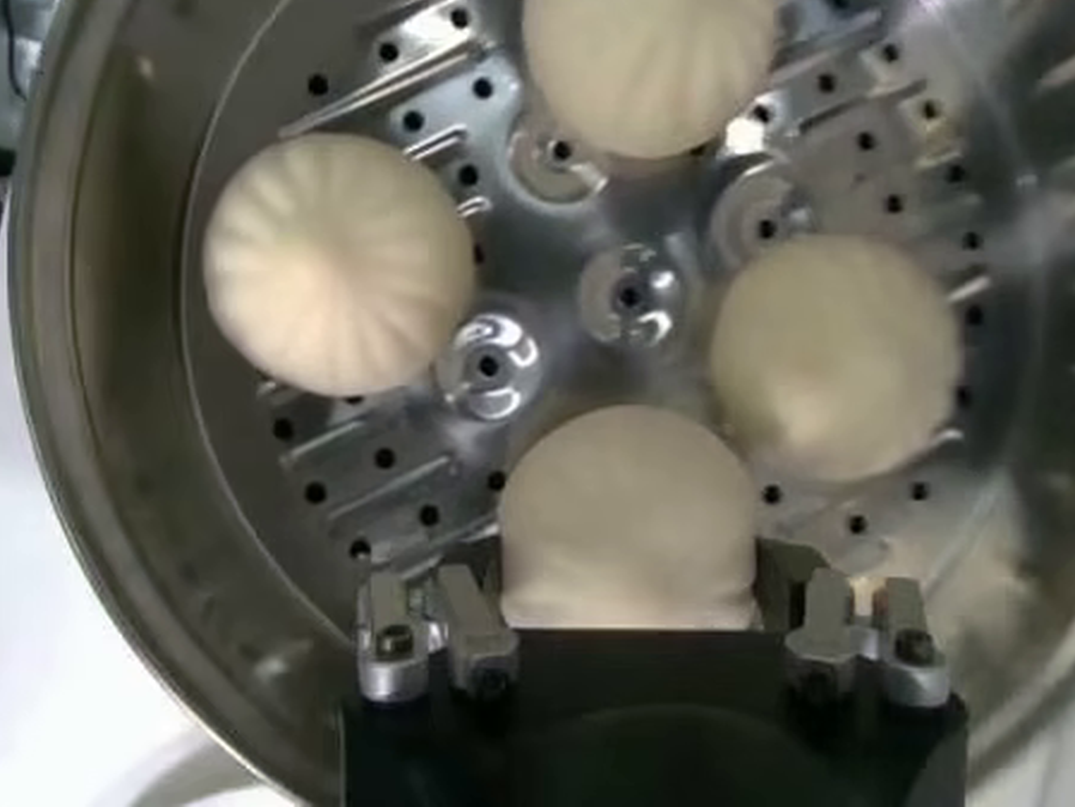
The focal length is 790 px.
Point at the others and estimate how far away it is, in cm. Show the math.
Location: (341, 262)
Edges: (216, 204), (456, 324)
Size in the image = √((456 − 216)² + (324 − 204)²) = 268 px
Real size ≈ 7.1 cm
Distance from the camera = focal length × real size / size in the image = 790 × 7.1 / 268 = 20.9 cm
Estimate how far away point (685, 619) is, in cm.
21.5
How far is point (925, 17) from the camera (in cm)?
25.4
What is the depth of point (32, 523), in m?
0.39
